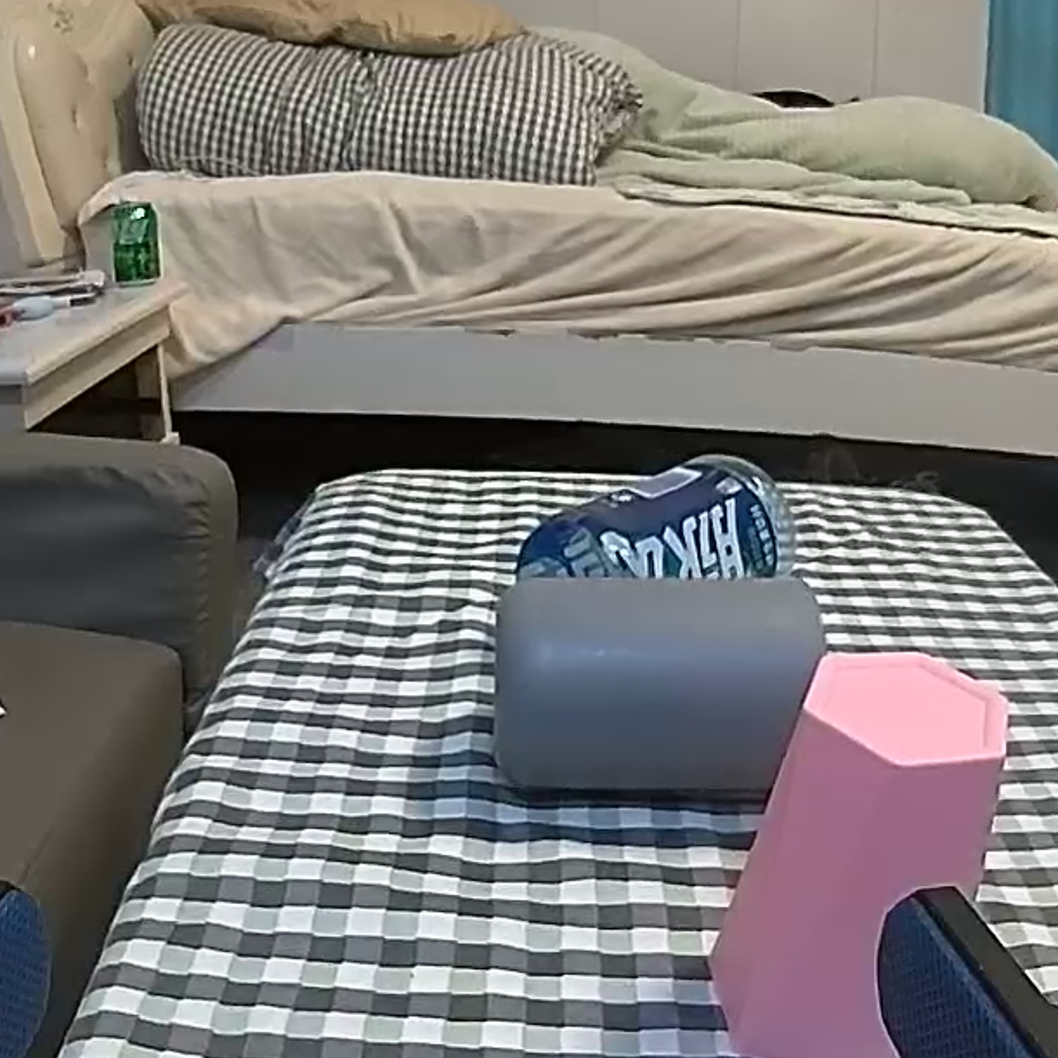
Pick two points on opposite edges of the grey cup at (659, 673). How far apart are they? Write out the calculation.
Real span ≈ 7.1 cm
Edge pixels: (659, 580), (659, 800)
Span in the image = 800 − 580 = 220 px
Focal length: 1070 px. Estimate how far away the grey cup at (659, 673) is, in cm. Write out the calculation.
Depth = focal length × real span ÷ span in the image = 1070 × 7.1 ÷ 220 = 34.5 cm
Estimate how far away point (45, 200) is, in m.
1.504
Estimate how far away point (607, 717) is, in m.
0.324
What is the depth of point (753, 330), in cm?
147.6
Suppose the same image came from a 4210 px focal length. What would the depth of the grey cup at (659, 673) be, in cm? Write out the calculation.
Depth = focal length × real span ÷ span in the image = 4210 × 7.1 ÷ 220 = 135.9 cm
